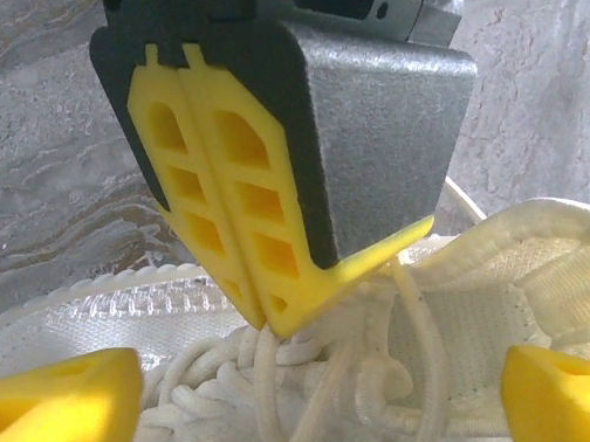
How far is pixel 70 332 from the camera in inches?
5.95

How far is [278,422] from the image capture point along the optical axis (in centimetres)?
11.2

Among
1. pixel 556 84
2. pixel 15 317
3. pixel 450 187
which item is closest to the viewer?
pixel 15 317

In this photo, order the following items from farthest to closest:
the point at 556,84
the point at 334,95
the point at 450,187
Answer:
the point at 556,84 > the point at 450,187 > the point at 334,95

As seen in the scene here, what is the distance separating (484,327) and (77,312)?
0.13 m

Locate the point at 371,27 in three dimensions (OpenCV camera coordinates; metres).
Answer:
(0.013, -0.032, 0.074)

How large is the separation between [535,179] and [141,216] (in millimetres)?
175

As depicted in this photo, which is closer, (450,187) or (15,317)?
(15,317)

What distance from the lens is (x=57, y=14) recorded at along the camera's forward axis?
0.792 ft

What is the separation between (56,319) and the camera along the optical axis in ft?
0.51

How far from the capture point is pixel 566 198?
198mm

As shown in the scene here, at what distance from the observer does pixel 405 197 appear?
0.08 metres

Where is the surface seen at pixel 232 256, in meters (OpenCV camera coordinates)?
(-0.013, 0.007, 0.094)

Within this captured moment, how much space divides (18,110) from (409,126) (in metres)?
0.21

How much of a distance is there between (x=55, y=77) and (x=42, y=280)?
102mm

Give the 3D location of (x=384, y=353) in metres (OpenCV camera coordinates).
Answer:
(0.022, 0.032, 0.112)

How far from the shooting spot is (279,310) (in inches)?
3.72

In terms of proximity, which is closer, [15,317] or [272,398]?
[272,398]

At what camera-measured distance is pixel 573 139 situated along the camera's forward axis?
20.8cm

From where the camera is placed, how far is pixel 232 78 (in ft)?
0.21

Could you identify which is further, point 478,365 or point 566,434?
point 478,365

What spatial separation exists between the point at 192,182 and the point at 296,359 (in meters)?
0.05

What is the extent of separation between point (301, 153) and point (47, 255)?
0.551ft
